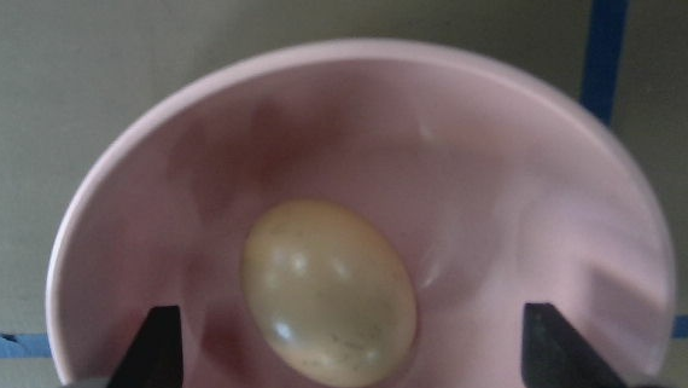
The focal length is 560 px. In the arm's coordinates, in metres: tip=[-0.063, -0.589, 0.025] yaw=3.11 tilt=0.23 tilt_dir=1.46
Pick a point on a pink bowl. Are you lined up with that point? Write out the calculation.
Pink bowl: at (509, 201)
Where the gripper would land: (348, 318)
Gap right in the picture ≈ 0.041 m
Gap up in the picture ≈ 0.038 m
Picture right, in the arm's axes = (cos(yaw), sin(yaw)) = (cos(3.11), sin(3.11)) = (-1.000, 0.032)
Picture up, in the arm's axes = (-sin(yaw), cos(yaw)) = (-0.032, -1.000)
Move = gap right * picture right + gap up * picture up = 0.041 * (-1.000, 0.032) + 0.038 * (-0.032, -1.000) = (-0.042, -0.037) m
Target = tip + move = (-0.063, -0.589) + (-0.042, -0.037) = (-0.105, -0.626) m
Distance to move = sqrt((-0.042)^2 + (-0.037)^2) = 0.056 m
Lined up (within 0.02 m)? 0.056 >= 0.02, so no
